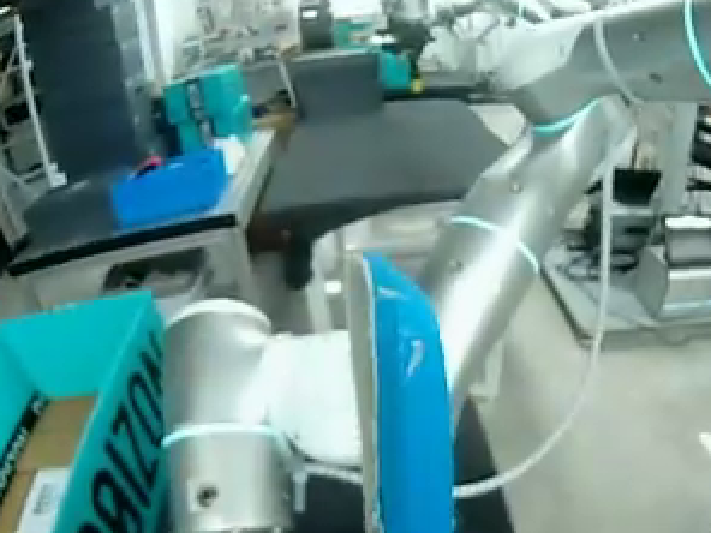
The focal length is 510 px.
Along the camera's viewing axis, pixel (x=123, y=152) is 5.5 feet out.
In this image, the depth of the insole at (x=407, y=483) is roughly 0.3 feet.
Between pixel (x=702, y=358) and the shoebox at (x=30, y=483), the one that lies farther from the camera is pixel (x=702, y=358).
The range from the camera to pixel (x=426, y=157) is 4.8 feet.
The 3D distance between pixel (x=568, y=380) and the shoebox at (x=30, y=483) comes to 5.3 feet.
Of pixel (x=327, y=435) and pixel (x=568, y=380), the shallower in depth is pixel (x=327, y=435).
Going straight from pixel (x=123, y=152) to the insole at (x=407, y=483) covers 6.2 feet.
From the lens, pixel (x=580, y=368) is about 5.4 feet away.
